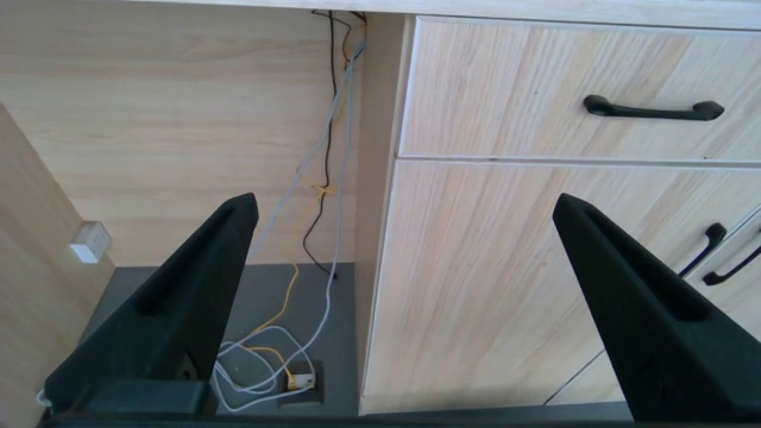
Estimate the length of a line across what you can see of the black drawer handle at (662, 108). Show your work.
Physical size ≈ 12.2 cm
Edge pixels: (582, 105), (723, 112)
Size in the image = √((723 − 582)² + (112 − 105)²) = 141 px
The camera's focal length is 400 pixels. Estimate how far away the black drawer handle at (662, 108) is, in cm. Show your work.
Distance = focal length × physical size / size in the image = 400 × 12.2 / 141 = 34.6 cm
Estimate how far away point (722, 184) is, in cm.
41.0
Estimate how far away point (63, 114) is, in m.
0.867
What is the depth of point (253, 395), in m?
1.025
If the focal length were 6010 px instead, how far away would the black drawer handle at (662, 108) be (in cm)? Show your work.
Distance = focal length × physical size / size in the image = 6010 × 12.2 / 141 = 520.0 cm
